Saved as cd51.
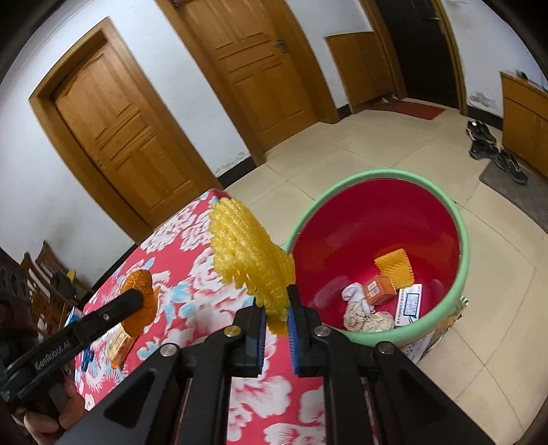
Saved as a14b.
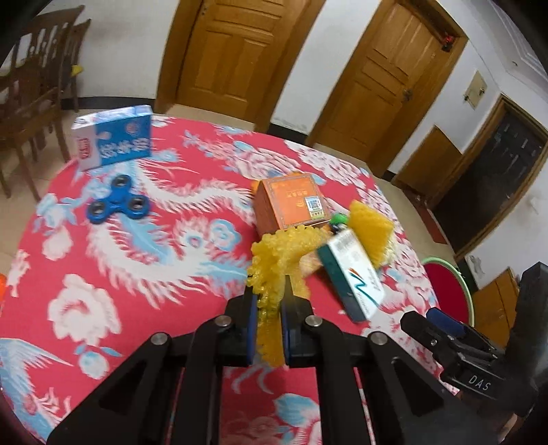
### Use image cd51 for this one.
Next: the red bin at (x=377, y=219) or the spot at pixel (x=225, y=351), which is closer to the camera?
the spot at pixel (x=225, y=351)

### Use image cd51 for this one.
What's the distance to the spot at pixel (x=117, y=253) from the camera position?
1.66 metres

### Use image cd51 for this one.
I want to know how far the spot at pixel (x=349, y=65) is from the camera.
1.44 metres

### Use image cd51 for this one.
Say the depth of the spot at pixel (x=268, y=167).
1.69 metres

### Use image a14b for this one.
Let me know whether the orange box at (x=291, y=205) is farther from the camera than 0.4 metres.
no

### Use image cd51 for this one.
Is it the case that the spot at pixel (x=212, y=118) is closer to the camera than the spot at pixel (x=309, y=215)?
no

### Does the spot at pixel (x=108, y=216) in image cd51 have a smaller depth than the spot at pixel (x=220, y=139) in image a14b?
no

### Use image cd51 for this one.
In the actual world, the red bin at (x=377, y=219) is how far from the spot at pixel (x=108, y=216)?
2.00 metres

